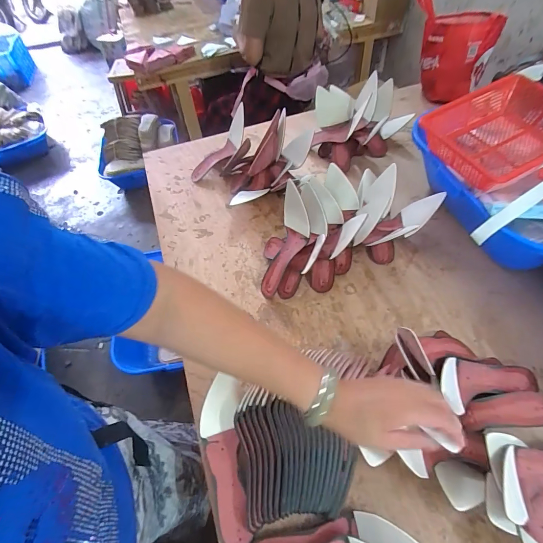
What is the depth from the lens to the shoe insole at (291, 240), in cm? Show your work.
Edge pixels: (299, 193), (265, 297)
Physical size across the line of sight ≈ 24.3 cm
Apparent size = √((299 − 265)² + (297 − 193)²) = 109 px
Focal length ≈ 330 px
Depth = focal length × physical size / apparent size = 330 × 24.3 / 109 = 73.6 cm
